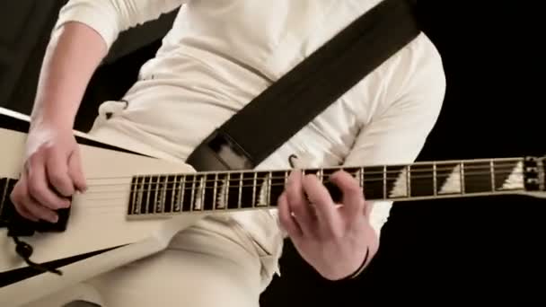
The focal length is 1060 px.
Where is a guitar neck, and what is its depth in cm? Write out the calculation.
Pixel: (368, 179)
Edge pixels: (131, 197), (533, 183)
Size in pixels = √((533 − 131)² + (197 − 183)²) = 402 px
True size ≈ 47.0 cm
Distance = focal length × true size ÷ size in pixels = 1060 × 47.0 ÷ 402 = 123.9 cm
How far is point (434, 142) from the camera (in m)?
1.62
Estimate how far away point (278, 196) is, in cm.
123.7
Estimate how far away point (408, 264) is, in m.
1.63
